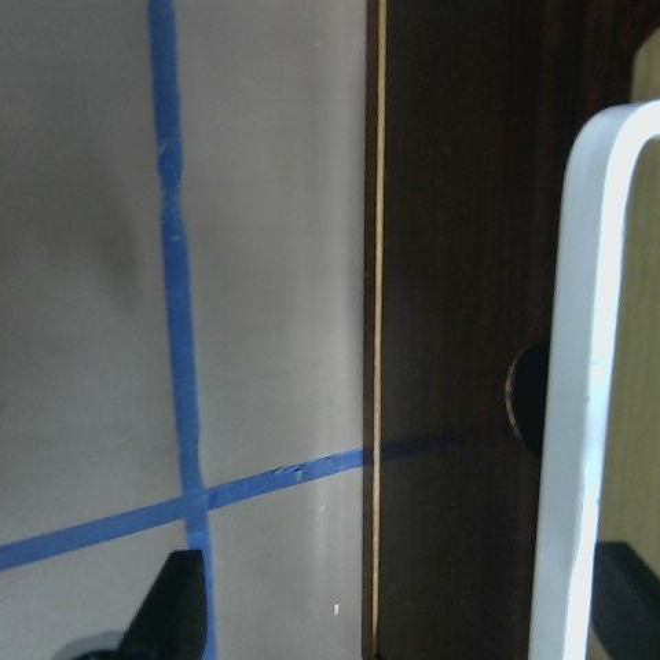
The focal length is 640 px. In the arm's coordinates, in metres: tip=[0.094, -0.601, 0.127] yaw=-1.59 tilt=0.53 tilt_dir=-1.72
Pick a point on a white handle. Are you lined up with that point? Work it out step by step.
White handle: at (611, 140)
Spot straight below the gripper: (220, 421)
Offset right in the picture ≈ 0.038 m
Offset up in the picture ≈ 0.100 m
Picture right, in the arm's axes = (cos(yaw), sin(yaw)) = (cos(-1.59), sin(-1.59)) = (-0.019, -1.000)
Picture up, in the arm's axes = (-sin(yaw), cos(yaw)) = (1.000, -0.019)
Move = offset right × picture right + offset up × picture up = 0.038 × (-0.019, -1.000) + 0.100 × (1.000, -0.019) = (0.099, -0.040) m
Goal = tip + move = (0.094, -0.601) + (0.099, -0.040) = (0.193, -0.641) m
Length of the move = √(0.099² + (-0.040)²) = 0.107 m
Lined up (within 0.02 m)? 0.107 ≥ 0.02, so no
